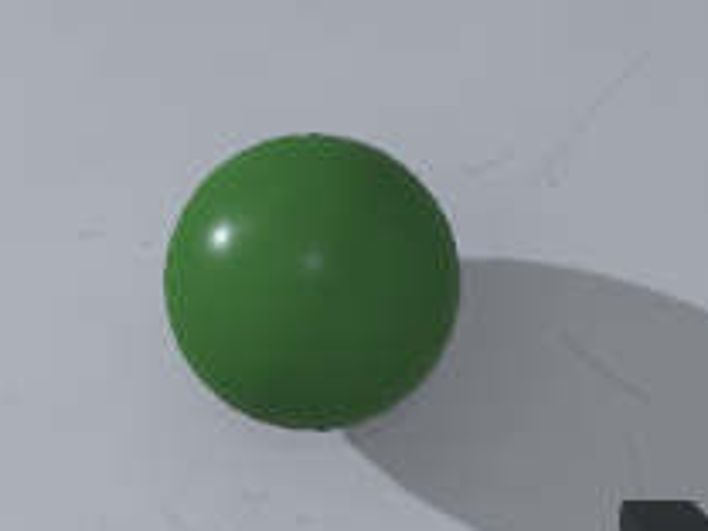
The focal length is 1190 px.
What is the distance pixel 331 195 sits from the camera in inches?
9.33

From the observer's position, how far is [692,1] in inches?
12.31

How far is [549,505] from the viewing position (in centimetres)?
26.8

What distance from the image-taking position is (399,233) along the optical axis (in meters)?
0.239

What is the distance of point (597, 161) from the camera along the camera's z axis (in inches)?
11.79

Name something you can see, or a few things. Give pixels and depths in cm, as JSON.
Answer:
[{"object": "ball", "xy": [311, 284], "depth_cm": 23.2}]
